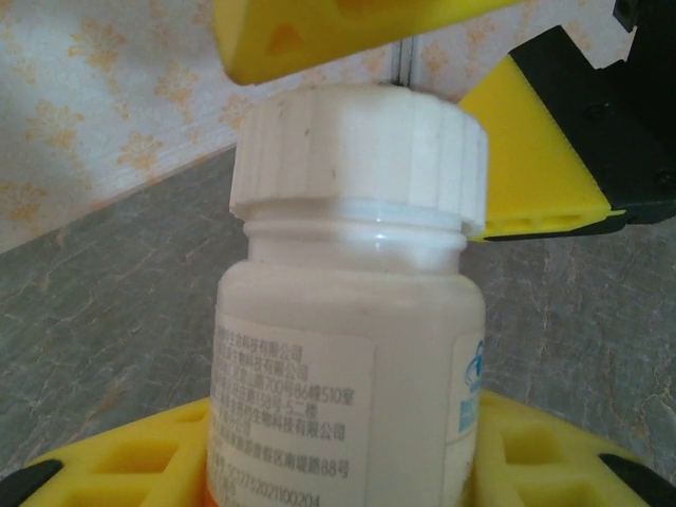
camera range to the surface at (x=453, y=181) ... 5.7cm.
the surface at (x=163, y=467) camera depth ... 6.7cm.
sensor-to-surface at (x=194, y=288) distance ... 39.0cm.
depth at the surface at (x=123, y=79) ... 46.0cm.
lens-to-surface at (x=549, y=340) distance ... 33.2cm.
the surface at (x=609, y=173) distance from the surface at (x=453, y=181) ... 7.9cm.
